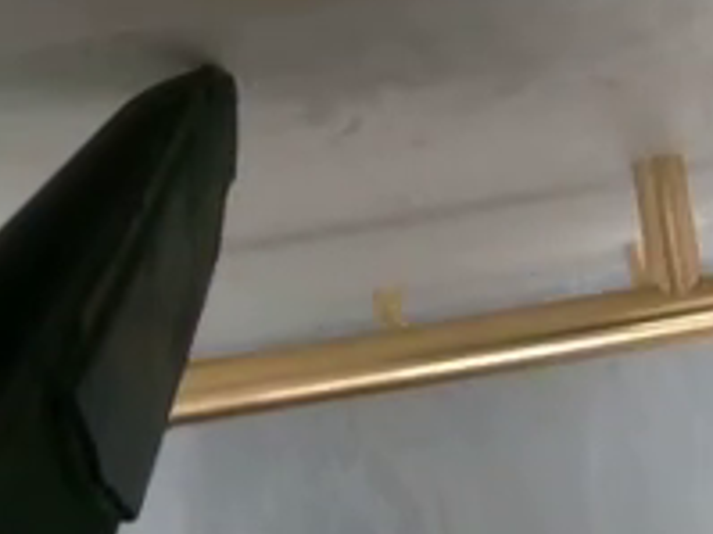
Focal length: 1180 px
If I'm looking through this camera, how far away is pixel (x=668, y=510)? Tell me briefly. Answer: The camera sees pixel (x=668, y=510) at a depth of 635 mm.
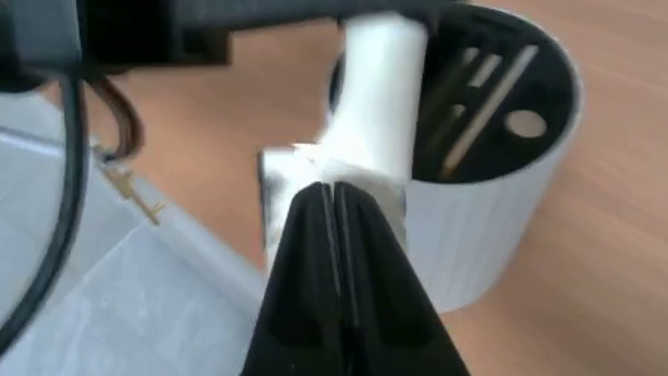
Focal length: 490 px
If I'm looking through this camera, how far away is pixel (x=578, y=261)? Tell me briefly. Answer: The camera sees pixel (x=578, y=261) at a depth of 451 mm.
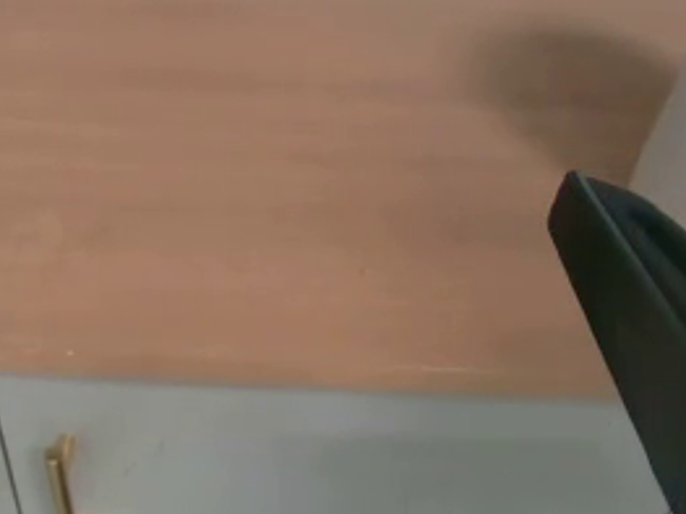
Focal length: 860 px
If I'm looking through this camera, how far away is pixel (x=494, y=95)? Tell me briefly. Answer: The camera sees pixel (x=494, y=95) at a depth of 635 mm.
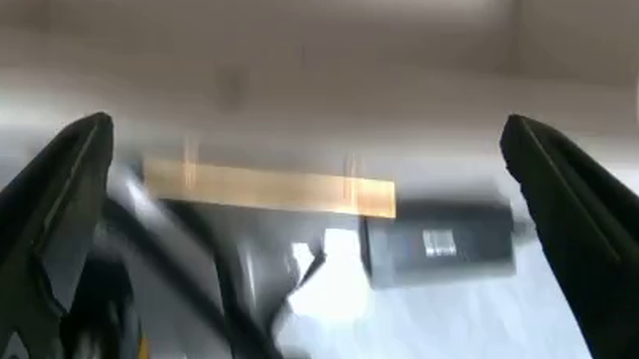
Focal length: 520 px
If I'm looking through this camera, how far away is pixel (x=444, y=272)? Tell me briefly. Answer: The camera sees pixel (x=444, y=272) at a depth of 799 mm.
